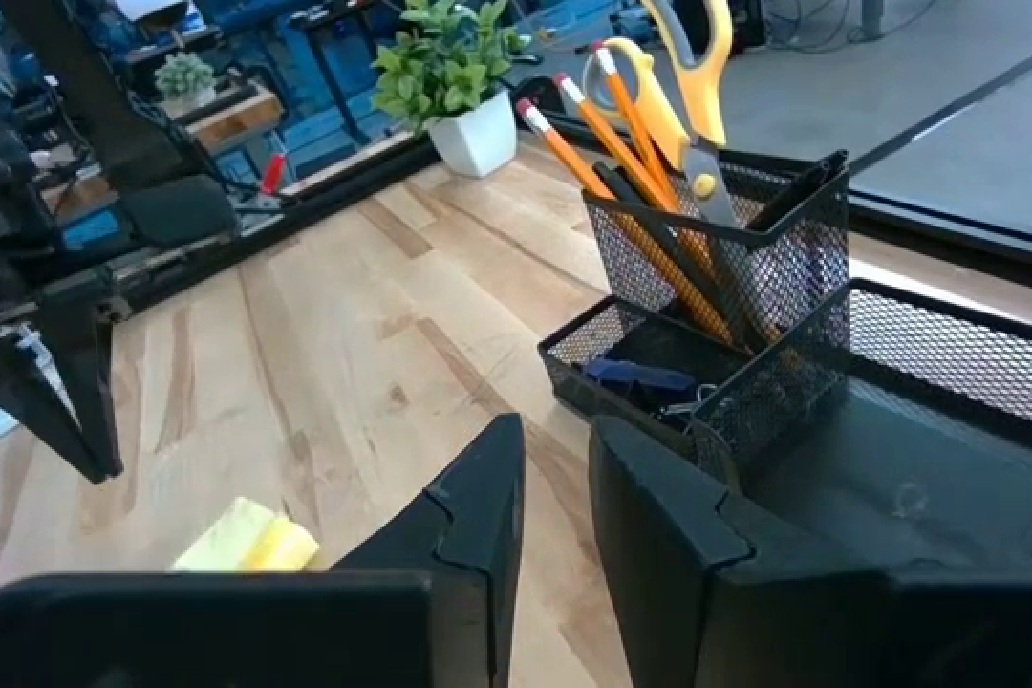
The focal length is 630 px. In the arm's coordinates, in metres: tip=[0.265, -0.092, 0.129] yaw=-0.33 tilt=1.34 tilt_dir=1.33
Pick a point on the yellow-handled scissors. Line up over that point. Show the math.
Yellow-handled scissors: at (683, 56)
Going straight down, the gripper lands: below the picture
Error right in the picture ≈ 0.073 m
Error up in the picture ≈ 0.230 m
Picture right, in the arm's axes = (cos(yaw), sin(yaw)) = (cos(-0.33), sin(-0.33)) = (0.946, -0.324)
Picture up, in the arm's axes = (-sin(yaw), cos(yaw)) = (0.324, 0.946)
Move = error right × picture right + error up × picture up = 0.073 × (0.946, -0.324) + 0.230 × (0.324, 0.946) = (0.144, 0.194) m
Target = tip + move = (0.265, -0.092) + (0.144, 0.194) = (0.409, 0.102) m
Distance to move = √(0.144² + 0.194²) = 0.242 m
Lined up before moving (within 0.02 m)? 0.242 ≥ 0.02, so no
